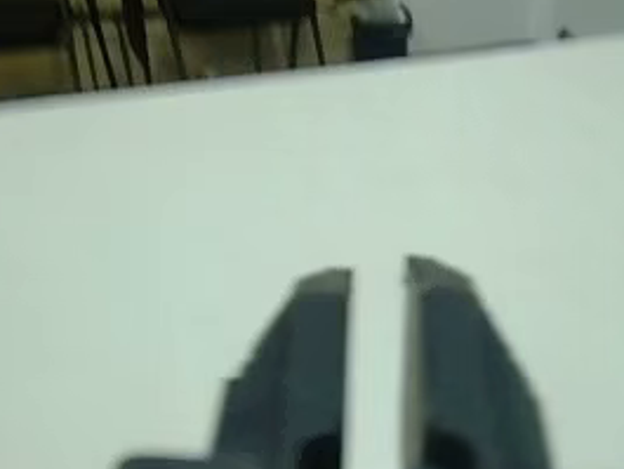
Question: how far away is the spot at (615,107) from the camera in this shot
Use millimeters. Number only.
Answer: 544

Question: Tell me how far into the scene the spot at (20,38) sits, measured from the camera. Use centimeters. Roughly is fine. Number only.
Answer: 213

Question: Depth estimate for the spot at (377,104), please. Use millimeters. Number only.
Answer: 562

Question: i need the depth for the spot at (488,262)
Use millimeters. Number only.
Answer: 358

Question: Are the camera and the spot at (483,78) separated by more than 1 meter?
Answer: no

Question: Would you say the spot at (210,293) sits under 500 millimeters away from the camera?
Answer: yes

